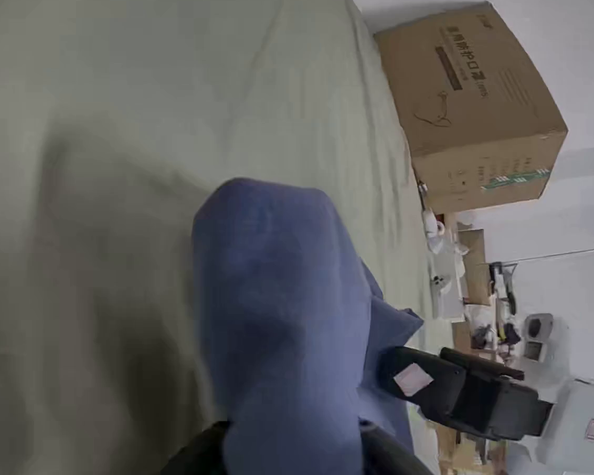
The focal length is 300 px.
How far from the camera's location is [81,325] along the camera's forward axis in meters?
0.069

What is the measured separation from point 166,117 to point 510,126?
90.5 cm

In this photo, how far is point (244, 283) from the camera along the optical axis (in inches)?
3.28

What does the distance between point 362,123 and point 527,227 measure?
8.915 feet

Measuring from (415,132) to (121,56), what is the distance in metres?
0.881

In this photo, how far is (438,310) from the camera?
66.6 centimetres

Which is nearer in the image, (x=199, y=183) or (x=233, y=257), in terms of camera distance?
(x=233, y=257)

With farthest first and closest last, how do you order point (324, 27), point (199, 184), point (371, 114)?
point (371, 114) > point (324, 27) > point (199, 184)

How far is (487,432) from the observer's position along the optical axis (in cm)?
13.2

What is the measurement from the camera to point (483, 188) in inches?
37.65

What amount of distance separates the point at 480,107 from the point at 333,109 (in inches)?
28.12

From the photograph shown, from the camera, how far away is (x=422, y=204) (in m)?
0.801

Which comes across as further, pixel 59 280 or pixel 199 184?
pixel 199 184

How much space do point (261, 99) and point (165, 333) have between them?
5.87 inches

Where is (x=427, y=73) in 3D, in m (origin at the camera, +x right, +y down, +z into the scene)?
(0.422, -0.559, 0.848)

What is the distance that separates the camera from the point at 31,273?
0.060m

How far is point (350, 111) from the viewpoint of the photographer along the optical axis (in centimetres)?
35.2

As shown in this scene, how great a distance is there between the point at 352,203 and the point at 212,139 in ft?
0.551

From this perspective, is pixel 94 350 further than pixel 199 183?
No

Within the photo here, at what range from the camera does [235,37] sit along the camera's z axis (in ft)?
0.554

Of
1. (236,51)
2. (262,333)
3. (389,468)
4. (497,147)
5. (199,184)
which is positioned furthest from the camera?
(497,147)

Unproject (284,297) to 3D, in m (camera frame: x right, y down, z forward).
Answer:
(-0.003, 0.017, 0.082)

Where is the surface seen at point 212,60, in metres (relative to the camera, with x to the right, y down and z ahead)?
(-0.045, -0.100, 0.145)
